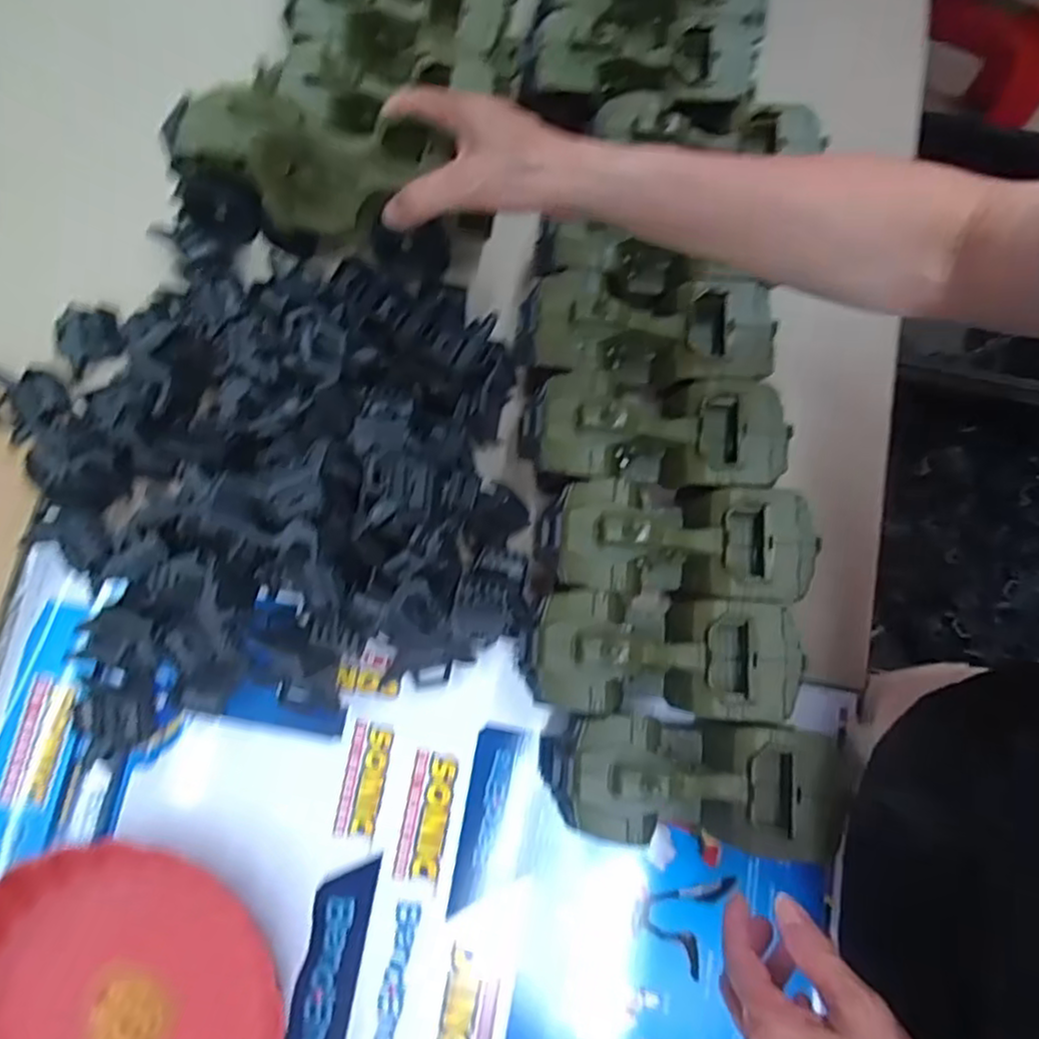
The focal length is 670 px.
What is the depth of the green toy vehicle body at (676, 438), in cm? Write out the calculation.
Edges: (521, 427), (790, 437)
True size ≈ 19.8 cm
Apparent size = √((790 − 521)² + (437 − 427)²) = 269 px
Distance = focal length × true size ÷ apparent size = 670 × 19.8 ÷ 269 = 49.3 cm
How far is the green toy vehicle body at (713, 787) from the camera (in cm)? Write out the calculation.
Edges: (539, 768), (846, 799)
True size ≈ 21.0 cm
Apparent size = √((846 − 539)² + (799 − 768)²) = 309 px
Distance = focal length × true size ÷ apparent size = 670 × 21.0 ÷ 309 = 45.5 cm
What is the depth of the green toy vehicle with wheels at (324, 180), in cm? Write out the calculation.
Edges: (177, 191), (448, 230)
True size ≈ 16.7 cm
Apparent size = √((448 − 177)² + (230 − 191)²) = 274 px
Distance = focal length × true size ÷ apparent size = 670 × 16.7 ÷ 274 = 40.8 cm
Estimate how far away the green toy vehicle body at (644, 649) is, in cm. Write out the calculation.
Edges: (521, 649), (803, 665)
True size ≈ 19.9 cm
Apparent size = √((803 − 521)² + (665 − 649)²) = 282 px
Distance = focal length × true size ÷ apparent size = 670 × 19.9 ÷ 282 = 47.3 cm
